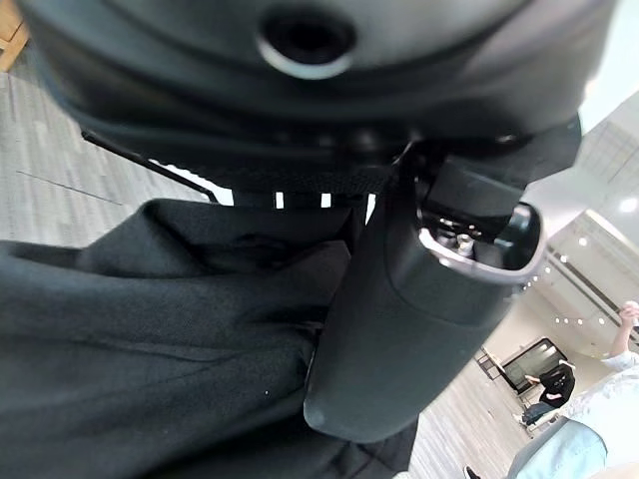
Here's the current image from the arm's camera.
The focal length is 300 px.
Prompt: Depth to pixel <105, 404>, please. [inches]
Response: It's about 3.8 inches away.

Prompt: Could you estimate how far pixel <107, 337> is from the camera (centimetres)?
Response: 9.9 centimetres from the camera.

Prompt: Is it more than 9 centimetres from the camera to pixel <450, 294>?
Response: nope

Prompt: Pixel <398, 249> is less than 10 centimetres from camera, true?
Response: yep

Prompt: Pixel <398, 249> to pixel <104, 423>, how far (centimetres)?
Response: It's about 11.0 centimetres.

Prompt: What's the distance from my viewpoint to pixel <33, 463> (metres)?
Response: The camera is 0.089 metres from pixel <33, 463>.

